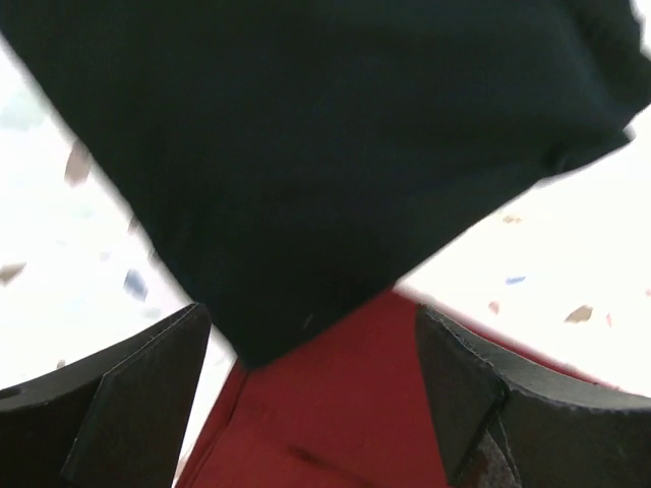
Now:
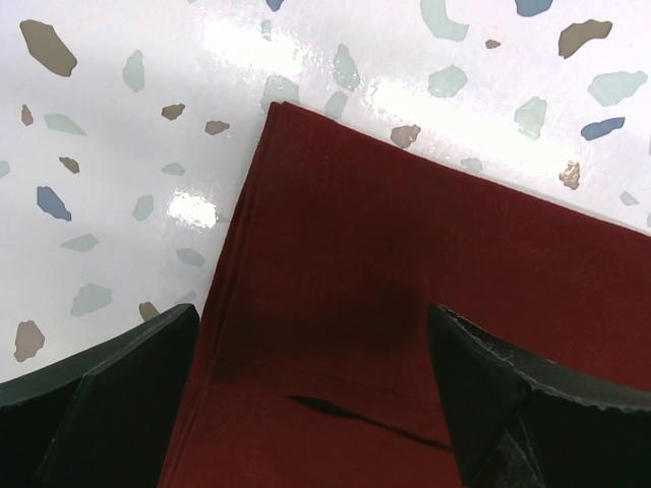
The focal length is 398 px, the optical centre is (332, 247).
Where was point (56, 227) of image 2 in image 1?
[133, 301]
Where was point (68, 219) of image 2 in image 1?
[144, 297]
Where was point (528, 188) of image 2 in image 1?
[467, 313]
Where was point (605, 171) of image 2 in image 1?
[519, 307]
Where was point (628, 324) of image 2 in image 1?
hidden
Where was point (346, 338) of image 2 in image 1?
[331, 405]
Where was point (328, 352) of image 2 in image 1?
[316, 414]
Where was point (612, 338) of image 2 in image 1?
hidden
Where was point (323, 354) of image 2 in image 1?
[313, 415]
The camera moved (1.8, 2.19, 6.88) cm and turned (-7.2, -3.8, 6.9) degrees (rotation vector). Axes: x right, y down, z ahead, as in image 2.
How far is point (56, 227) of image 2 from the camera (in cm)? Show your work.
Same point in image 1: (133, 301)
Lens distortion: small
With the camera's turn undone = (133, 301) rotated by (7.2, 3.8, -6.9) degrees = (172, 271)
Parallax in x = 172 − 56 = 116 px
Pixels from centre = 172 − 332 = -160 px
Depth = (focal length × move right − pixels from centre × move ahead) ÷ parallax = (398 × 1.8 − (-160) × 6.88) ÷ 116 = (716.4 − (-1100.8)) ÷ 116 = 1817.2 ÷ 116 = 15.7 cm
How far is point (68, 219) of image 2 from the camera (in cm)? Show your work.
Same point in image 1: (144, 297)
Lens distortion: small
With the camera's turn undone = (144, 297) rotated by (7.2, 3.8, -6.9) degrees = (181, 266)
Parallax in x = 181 − 68 = 113 px
Pixels from centre = 181 − 332 = -151 px
Depth = (focal length × move right − pixels from centre × move ahead) ÷ parallax = (398 × 1.8 − (-151) × 6.88) ÷ 113 = (716.4 − (-1038.88)) ÷ 113 = 1755.28 ÷ 113 = 15.5 cm
